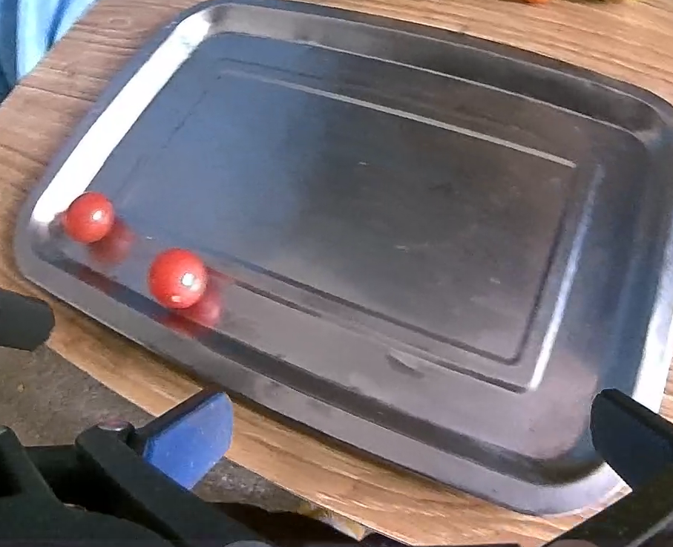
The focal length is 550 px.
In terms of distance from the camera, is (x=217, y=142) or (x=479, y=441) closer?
(x=479, y=441)

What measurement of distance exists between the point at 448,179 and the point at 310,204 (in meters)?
0.06

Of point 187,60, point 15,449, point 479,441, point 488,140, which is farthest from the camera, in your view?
point 187,60

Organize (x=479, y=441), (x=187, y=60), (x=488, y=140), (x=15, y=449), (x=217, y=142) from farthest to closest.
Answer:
(x=187, y=60) > (x=217, y=142) > (x=488, y=140) > (x=479, y=441) > (x=15, y=449)

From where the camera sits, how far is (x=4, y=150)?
0.992ft

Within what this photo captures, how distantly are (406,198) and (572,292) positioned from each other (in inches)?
3.17

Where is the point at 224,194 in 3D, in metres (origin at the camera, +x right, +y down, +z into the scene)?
(-0.053, -0.036, 0.252)

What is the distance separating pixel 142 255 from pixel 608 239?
0.20 metres

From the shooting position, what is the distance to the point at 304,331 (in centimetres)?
21.3

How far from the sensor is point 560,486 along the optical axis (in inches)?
6.24

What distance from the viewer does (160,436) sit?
0.318 ft

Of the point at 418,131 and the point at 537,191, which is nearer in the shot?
the point at 537,191

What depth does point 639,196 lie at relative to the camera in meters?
0.21

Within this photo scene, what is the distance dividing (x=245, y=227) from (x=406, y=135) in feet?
0.28

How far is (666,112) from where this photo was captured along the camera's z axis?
0.22 meters

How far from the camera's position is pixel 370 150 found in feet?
0.82

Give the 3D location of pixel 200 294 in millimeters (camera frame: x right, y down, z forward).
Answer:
(-55, 9, 221)

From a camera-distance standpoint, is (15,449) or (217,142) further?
(217,142)

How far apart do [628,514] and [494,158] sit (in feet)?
0.66

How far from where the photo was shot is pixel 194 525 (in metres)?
0.06

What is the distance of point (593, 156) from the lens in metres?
0.23

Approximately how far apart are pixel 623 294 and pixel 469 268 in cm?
6.3

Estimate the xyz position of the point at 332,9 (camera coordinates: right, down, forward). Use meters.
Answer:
(-0.006, -0.147, 0.285)
